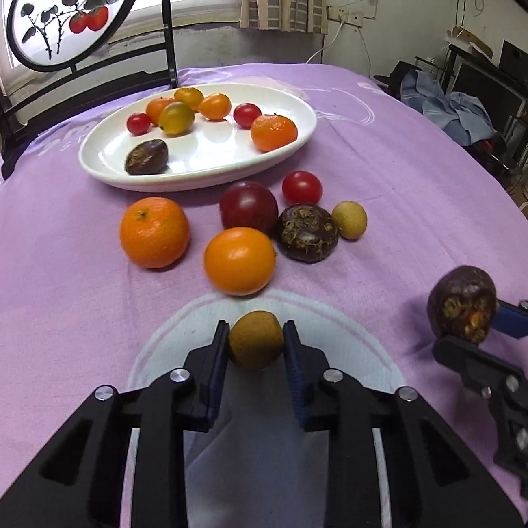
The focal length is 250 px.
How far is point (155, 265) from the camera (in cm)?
14.4
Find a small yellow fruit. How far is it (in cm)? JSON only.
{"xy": [350, 215], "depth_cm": 15.9}
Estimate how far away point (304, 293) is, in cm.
14.7
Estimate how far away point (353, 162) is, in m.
0.23
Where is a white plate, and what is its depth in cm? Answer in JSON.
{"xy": [217, 152], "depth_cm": 22.1}
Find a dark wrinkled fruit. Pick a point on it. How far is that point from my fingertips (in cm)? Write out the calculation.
Where the fingertips would meet: at (254, 332), depth ~ 13.1 cm
Dark wrinkled fruit: at (307, 232), depth ~ 15.1 cm
Forward = object depth - fingertip depth = 15.1 - 13.1 = 2.0 cm
Right of the fingertips ~ 3.2 cm
Down from the fingertips ~ -5.7 cm
Straight-line distance = sqrt(forward**2 + right**2 + down**2) = sqrt(2.0**2 + 3.2**2 + (-5.7)**2) = 6.8 cm
